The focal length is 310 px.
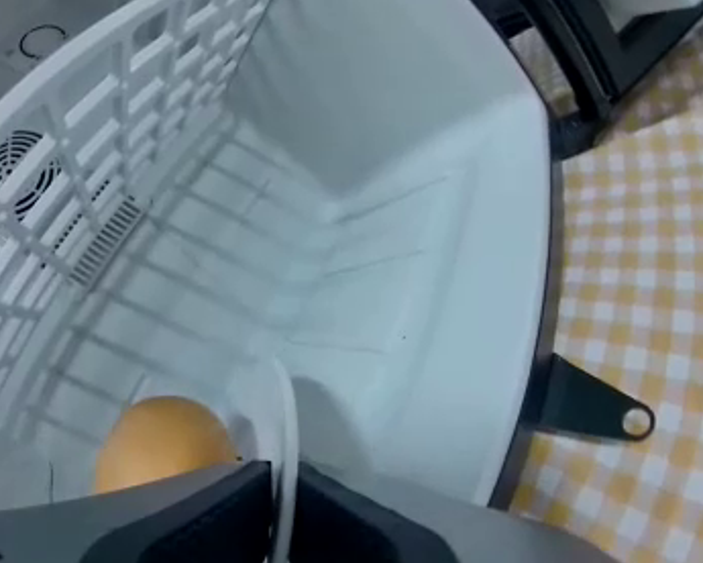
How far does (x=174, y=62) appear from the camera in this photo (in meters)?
0.118

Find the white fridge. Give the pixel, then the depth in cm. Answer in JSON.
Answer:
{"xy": [422, 268], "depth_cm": 17.5}

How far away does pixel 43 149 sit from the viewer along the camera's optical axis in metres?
0.068

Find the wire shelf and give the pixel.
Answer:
(88, 211)

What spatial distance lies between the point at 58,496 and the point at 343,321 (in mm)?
253

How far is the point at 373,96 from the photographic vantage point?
22.3 cm

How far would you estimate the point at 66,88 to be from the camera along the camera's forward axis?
17.8cm

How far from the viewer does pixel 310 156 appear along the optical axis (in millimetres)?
292

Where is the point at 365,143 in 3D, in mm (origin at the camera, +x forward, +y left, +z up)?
(262, -15, 118)

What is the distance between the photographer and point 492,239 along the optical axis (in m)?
0.151

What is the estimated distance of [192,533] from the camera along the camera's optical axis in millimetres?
50

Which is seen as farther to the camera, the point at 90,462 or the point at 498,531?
the point at 90,462

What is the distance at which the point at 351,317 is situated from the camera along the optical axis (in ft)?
0.635

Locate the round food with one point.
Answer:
[157,443]

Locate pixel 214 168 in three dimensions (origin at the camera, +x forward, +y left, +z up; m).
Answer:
(0.254, 0.118, 0.105)

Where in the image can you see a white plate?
(286, 472)

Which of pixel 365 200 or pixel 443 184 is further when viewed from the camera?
pixel 365 200

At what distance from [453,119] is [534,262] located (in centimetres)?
14.1

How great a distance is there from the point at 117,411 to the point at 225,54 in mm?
276

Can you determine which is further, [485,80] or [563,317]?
[485,80]

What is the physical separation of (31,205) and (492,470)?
31.4 cm
